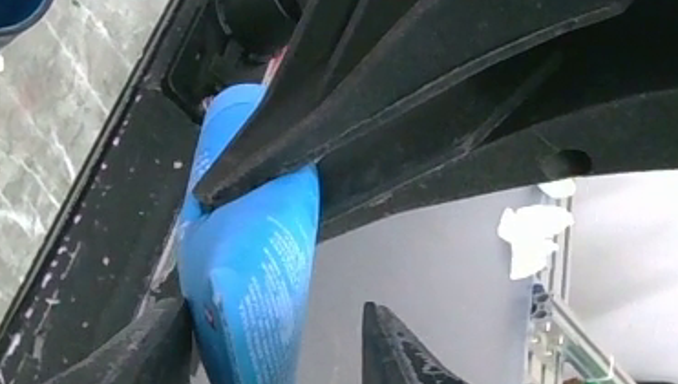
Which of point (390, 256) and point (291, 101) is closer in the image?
point (291, 101)

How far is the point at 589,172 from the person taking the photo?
162 mm

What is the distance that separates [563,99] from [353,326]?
1.593ft

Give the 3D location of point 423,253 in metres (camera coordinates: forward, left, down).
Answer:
(0.730, -0.077, 0.057)

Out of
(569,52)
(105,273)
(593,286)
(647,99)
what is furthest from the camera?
(593,286)

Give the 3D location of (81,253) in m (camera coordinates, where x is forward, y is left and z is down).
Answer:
(0.454, 0.151, 0.036)

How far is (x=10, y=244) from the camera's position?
42.1 centimetres

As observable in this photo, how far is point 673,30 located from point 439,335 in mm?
591

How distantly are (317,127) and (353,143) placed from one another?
0.020 m

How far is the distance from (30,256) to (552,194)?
666 millimetres

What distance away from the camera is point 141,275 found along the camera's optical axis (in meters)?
0.482

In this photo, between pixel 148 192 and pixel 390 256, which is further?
pixel 390 256

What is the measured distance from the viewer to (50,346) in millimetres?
423

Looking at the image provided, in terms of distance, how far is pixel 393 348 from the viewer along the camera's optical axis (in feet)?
0.373

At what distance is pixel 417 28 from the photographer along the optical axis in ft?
0.494

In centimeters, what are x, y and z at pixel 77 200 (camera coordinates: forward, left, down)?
(46.6, 15.6, 0.5)

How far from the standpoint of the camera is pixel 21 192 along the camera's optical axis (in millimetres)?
434

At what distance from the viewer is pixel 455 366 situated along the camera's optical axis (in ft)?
2.380

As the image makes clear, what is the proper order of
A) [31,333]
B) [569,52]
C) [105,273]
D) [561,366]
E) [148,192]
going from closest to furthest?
[569,52] < [31,333] < [105,273] < [148,192] < [561,366]

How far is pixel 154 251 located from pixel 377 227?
24.2 centimetres

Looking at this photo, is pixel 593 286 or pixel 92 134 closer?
pixel 92 134

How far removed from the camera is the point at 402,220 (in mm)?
719

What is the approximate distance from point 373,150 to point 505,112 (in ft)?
0.101
